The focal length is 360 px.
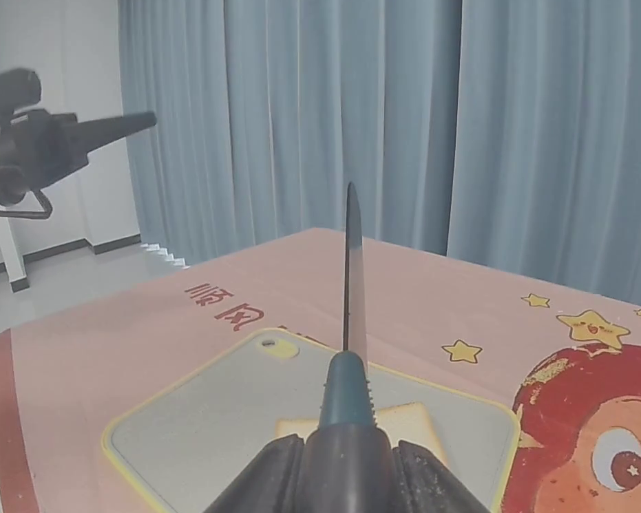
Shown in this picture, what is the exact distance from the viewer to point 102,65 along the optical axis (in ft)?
8.605

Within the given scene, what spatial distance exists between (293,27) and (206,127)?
0.808 meters

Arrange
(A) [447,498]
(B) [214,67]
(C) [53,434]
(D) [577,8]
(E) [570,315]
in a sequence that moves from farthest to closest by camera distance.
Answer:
(B) [214,67] → (D) [577,8] → (E) [570,315] → (C) [53,434] → (A) [447,498]

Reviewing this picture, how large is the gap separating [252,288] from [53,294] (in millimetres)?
2507

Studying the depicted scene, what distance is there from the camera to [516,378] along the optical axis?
27.2 centimetres

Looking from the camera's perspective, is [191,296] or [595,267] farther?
[595,267]

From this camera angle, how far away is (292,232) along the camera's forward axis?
5.273 feet

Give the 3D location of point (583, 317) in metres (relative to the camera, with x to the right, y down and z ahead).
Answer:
(0.305, 0.072, 0.349)

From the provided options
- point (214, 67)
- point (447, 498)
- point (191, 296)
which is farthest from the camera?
point (214, 67)

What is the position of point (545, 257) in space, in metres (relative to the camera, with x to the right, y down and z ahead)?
(0.623, 0.003, 0.880)

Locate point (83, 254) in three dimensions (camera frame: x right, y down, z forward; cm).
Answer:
(-220.1, -2.3, 300.6)

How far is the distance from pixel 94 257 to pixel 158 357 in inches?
125.63

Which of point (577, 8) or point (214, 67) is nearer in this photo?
point (577, 8)

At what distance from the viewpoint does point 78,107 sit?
2609 millimetres

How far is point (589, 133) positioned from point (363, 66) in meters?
0.733

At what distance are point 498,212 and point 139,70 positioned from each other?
270.8 centimetres

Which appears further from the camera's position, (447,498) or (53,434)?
(53,434)

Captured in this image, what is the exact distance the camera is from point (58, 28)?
2.347 metres

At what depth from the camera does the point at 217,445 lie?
227mm

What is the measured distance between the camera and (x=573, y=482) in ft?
0.554

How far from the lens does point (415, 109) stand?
1.007 m

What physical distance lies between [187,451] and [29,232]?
357.7 cm

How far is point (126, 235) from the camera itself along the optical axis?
309.1 cm
